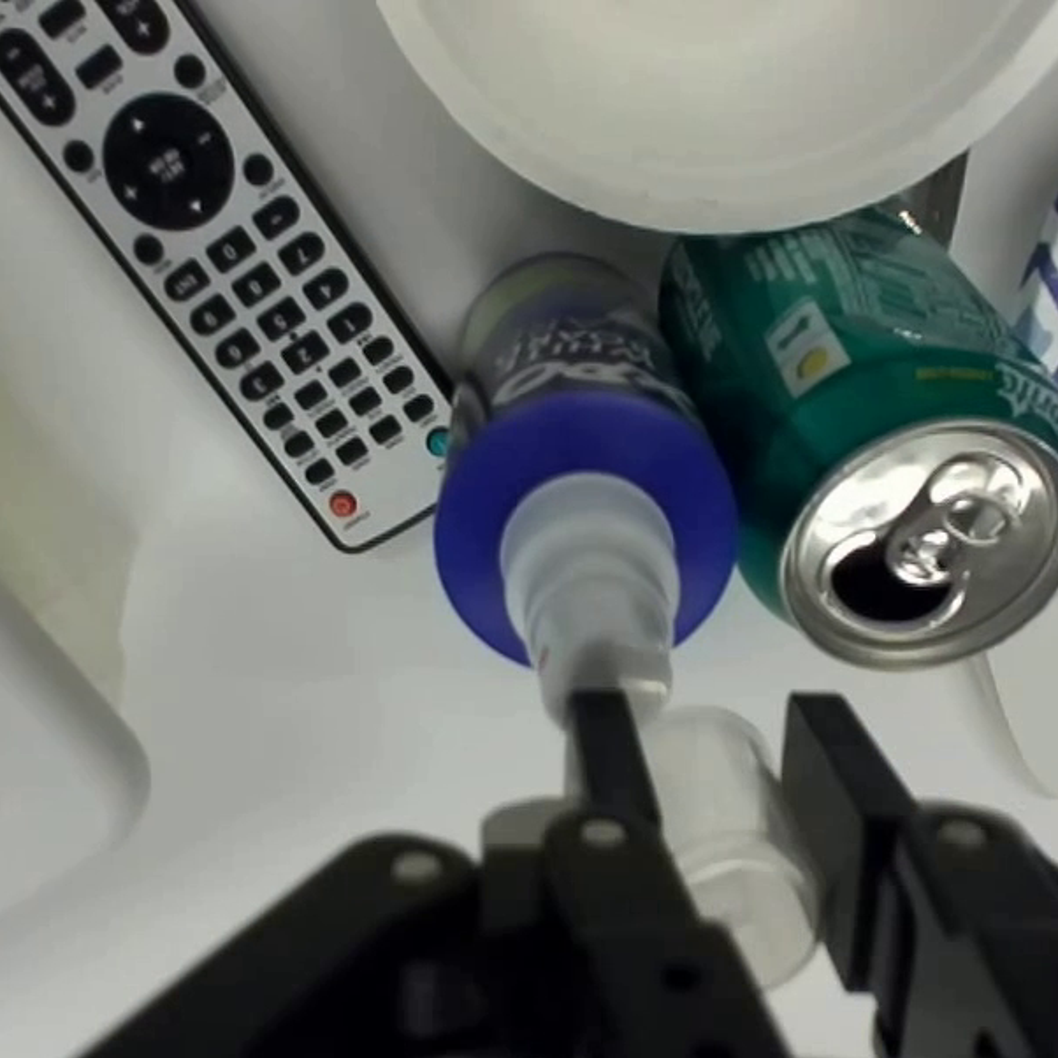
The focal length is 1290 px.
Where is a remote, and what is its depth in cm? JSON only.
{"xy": [113, 81], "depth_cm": 28.6}
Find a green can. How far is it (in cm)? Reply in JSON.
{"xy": [893, 424], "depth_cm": 21.8}
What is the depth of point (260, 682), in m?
0.375
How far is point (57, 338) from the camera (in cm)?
33.1
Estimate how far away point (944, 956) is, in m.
0.112
